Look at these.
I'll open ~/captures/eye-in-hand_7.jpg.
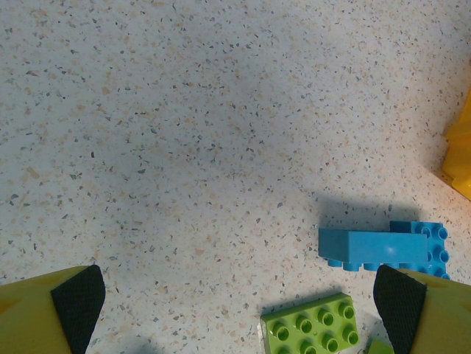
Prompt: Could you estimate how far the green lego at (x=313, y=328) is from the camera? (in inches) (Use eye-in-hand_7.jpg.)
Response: In camera coordinates, the green lego at (x=313, y=328) has a depth of 7 inches.

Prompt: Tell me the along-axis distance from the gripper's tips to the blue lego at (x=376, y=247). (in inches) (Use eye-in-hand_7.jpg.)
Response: Moving straight along its axis, the tool tip reaches the level of the blue lego at (x=376, y=247) after 3 inches.

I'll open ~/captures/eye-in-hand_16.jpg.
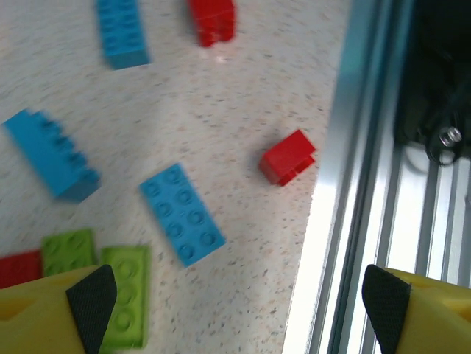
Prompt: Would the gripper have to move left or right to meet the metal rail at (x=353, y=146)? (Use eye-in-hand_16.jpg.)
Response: For alignment with the metal rail at (x=353, y=146), the direction of travel is right.

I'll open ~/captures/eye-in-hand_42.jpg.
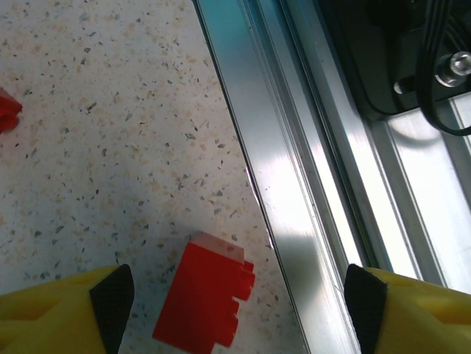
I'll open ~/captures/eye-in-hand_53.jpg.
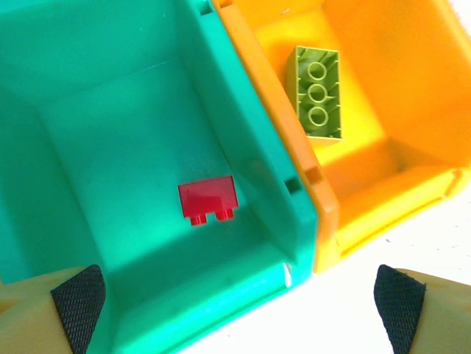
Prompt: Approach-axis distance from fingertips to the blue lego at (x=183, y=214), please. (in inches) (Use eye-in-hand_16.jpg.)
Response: The blue lego at (x=183, y=214) lies ahead of the gripper tips, along the gripper axis, by 4 inches.

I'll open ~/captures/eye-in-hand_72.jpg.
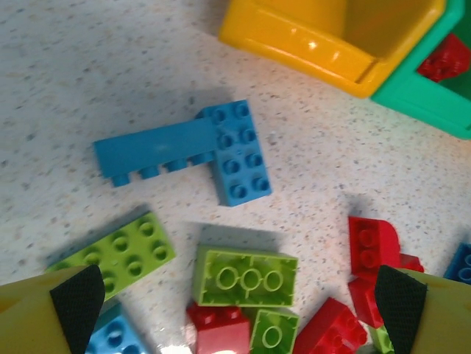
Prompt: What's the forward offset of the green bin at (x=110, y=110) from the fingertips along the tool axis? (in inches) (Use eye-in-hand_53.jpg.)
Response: Along the tool axis, the green bin at (x=110, y=110) sits beyond the tool tip by 5 inches.

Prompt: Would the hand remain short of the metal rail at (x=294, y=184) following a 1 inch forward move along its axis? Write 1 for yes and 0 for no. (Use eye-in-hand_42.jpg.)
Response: 1

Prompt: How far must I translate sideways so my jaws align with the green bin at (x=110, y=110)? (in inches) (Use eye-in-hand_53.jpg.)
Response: Relative to the jaws, the side-to-side position of the green bin at (x=110, y=110) is 3 inches left.

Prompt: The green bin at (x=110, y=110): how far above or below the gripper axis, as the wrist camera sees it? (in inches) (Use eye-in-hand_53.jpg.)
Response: The up/down offset of the green bin at (x=110, y=110) from the tool axis, in the gripper frame, is 1 inch up.

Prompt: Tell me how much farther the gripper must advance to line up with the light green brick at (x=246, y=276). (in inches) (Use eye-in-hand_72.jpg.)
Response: The forward offset of the light green brick at (x=246, y=276) from the gripper's fingertips along the gripper's pointing direction is 3 inches.

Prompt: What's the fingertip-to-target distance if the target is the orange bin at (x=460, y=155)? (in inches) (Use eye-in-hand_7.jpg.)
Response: Distance from the fingertips to the orange bin at (x=460, y=155): 9 inches.

